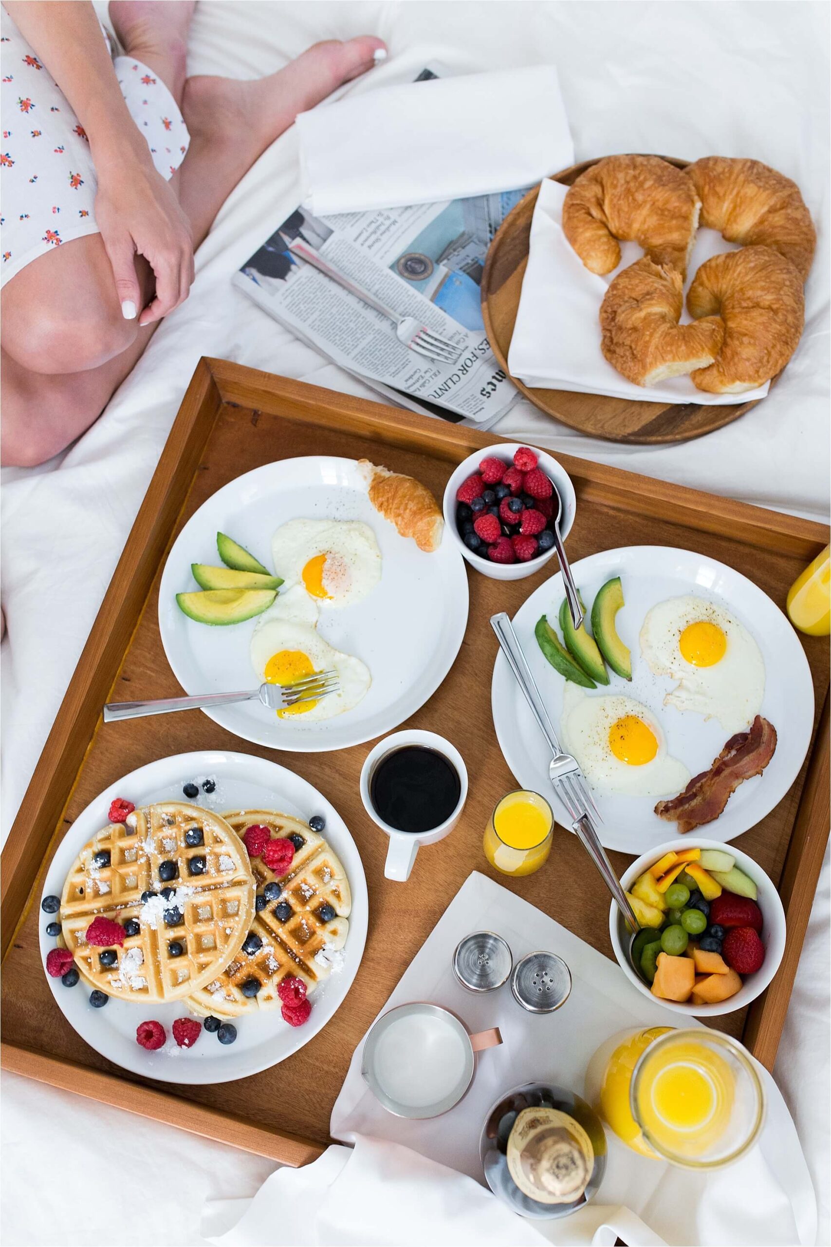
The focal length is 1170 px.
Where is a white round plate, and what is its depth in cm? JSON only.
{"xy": [255, 1028], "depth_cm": 85.8}
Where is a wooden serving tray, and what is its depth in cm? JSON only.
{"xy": [566, 401], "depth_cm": 106.9}
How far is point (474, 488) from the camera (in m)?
0.93
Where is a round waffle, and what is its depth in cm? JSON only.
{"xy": [290, 932], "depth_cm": 87.4}
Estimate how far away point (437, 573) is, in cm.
97.4
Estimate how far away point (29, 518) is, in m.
1.09
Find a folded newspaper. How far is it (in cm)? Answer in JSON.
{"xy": [404, 284], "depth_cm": 117.1}
